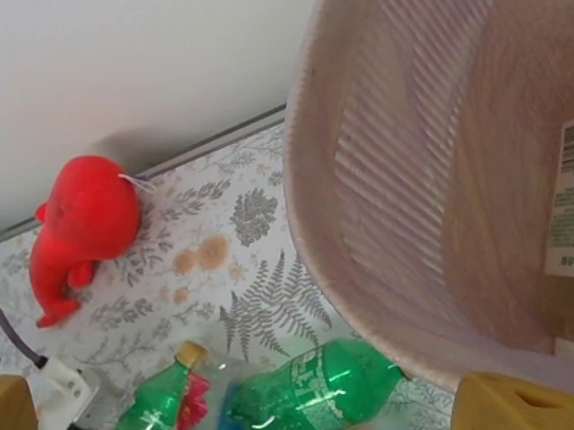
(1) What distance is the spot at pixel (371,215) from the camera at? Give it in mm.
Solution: 188 millimeters
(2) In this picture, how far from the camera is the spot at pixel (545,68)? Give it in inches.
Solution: 13.2 inches
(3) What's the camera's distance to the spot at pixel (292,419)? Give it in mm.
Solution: 424 millimeters
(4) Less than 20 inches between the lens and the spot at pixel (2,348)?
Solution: No
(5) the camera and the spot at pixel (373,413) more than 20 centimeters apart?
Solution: Yes
